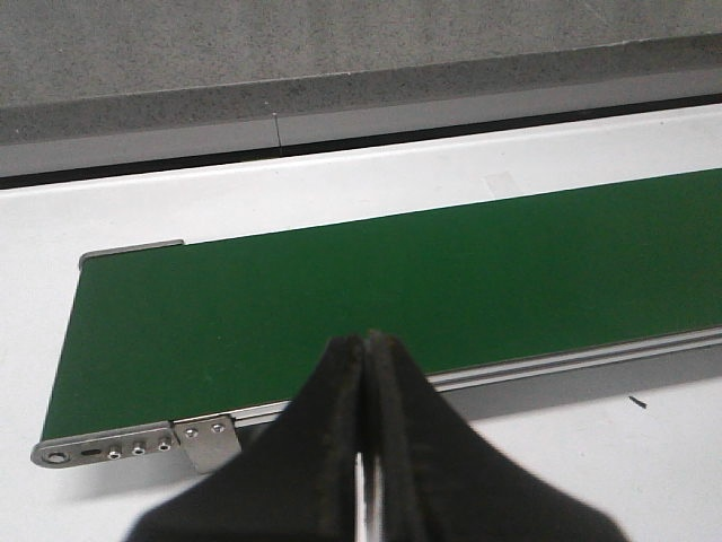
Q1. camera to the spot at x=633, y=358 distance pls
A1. 368 millimetres.

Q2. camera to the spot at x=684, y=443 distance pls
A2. 380 millimetres.

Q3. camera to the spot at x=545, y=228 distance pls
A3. 431 millimetres.

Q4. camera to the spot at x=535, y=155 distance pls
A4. 608 millimetres.

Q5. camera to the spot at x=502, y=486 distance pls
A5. 64 millimetres.

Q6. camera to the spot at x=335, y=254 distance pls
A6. 419 millimetres.

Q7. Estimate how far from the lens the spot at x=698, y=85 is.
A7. 651 millimetres.

